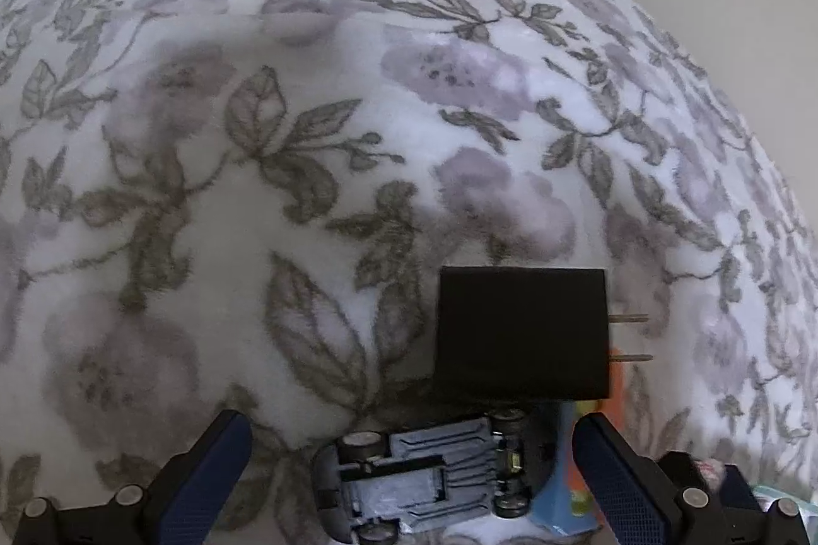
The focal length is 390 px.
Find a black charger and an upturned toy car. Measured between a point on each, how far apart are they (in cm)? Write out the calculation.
Black charger: at (522, 335), depth ≈ 10.3 cm
Upturned toy car: at (427, 487), depth ≈ 9.8 cm
Difference in the image plane ≈ 4.9 cm
Depth difference = 10.3 - 9.8 = 0.5 cm
Total distance = √(difference in the image plane² + depth difference²) = √(4.9² + 0.5²) = 4.9 cm
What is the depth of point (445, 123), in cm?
15.4
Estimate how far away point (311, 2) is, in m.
0.155
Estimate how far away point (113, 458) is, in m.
0.097
